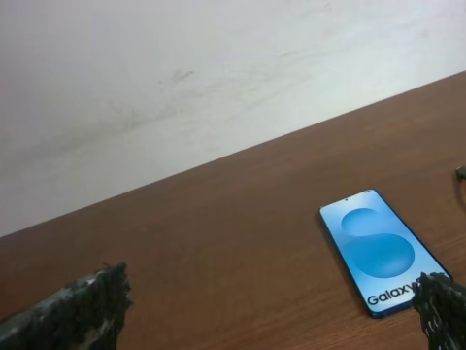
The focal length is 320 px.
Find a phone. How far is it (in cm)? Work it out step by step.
Position in the image: (386, 256)
Endpoints: (346, 266), (414, 233)
Apparent size = sqrt((414 - 346)^2 + (266 - 233)^2) = 76 px
Actual size ≈ 7.5 cm
Distance from the camera = focal length * actual size / apparent size = 320 * 7.5 / 76 = 31.6 cm
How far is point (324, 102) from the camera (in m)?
0.617
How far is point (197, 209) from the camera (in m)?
0.494
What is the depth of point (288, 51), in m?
0.561
